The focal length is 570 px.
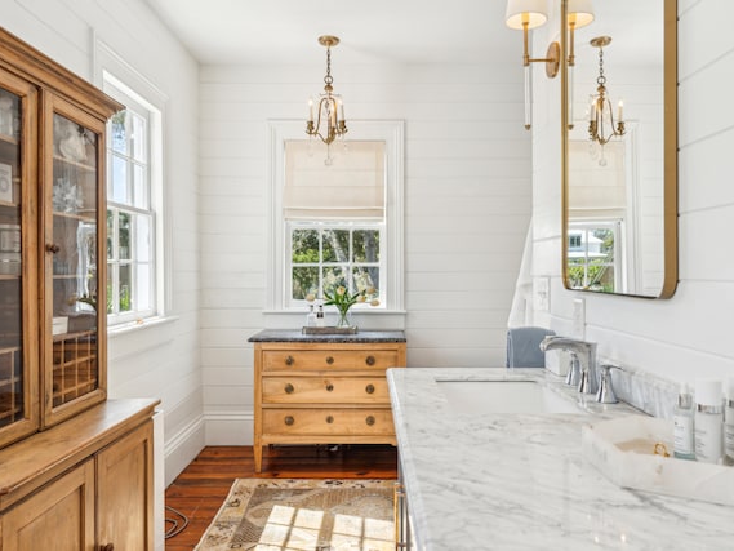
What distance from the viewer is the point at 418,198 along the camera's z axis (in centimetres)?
388

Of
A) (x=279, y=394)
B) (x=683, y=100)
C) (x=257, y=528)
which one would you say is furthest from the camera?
(x=279, y=394)

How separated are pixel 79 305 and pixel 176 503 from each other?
1.57 meters

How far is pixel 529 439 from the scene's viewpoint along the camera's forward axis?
1.09 meters

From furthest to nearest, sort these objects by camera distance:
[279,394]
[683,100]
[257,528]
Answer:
1. [279,394]
2. [257,528]
3. [683,100]

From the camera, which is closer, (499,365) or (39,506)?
(39,506)

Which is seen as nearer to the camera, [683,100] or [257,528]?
[683,100]

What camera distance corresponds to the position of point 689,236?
1166 mm

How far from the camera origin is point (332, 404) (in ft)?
11.2

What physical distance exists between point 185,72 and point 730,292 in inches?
133

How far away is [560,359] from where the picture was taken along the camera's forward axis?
178cm

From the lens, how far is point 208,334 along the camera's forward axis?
390cm

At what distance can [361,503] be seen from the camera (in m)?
2.91

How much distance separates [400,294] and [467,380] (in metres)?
2.16

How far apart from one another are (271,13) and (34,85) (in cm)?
187

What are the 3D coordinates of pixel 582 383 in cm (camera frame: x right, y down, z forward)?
(56, 28, 148)

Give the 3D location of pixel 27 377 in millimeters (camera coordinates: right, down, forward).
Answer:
(-898, 270, 1512)

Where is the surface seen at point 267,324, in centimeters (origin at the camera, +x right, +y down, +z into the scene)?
(-68, 33, 389)

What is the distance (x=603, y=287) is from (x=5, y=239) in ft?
5.14

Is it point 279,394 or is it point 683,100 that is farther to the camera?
point 279,394

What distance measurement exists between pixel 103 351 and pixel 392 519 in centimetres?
157

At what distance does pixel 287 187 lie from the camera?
3.87 metres

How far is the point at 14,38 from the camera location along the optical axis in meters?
1.40
